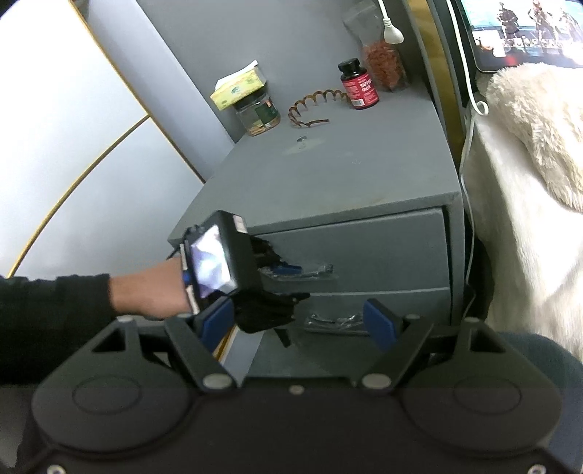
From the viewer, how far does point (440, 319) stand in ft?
1.38

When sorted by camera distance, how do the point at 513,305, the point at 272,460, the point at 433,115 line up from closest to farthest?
the point at 272,460, the point at 513,305, the point at 433,115

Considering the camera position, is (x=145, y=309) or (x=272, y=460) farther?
(x=145, y=309)

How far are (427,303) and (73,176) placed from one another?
2.381 ft

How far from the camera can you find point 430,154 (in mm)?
284

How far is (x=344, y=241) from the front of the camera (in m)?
0.33

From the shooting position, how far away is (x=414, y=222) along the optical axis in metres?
0.27

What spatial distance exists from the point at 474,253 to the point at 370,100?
0.34 metres

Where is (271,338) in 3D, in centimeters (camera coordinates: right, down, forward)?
(-8.7, 30.1, 79.6)

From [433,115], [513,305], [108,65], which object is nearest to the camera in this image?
[513,305]

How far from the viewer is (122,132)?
50.7 centimetres

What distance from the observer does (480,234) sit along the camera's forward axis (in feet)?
1.19

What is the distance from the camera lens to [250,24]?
1.573 ft

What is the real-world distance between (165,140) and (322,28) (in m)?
0.48

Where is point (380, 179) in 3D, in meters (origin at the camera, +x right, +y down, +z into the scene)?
(0.095, -0.072, 0.300)

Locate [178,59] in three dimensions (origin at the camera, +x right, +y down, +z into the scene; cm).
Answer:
(-35.2, -52.5, 59.3)

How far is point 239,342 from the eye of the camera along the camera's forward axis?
73.4cm

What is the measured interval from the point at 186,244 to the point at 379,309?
0.592ft

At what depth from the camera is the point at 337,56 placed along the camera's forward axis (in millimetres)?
498

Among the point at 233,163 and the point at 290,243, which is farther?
the point at 233,163

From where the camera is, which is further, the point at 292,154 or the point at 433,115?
the point at 292,154

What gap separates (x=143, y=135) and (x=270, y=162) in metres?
0.37

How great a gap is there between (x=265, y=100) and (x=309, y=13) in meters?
0.24
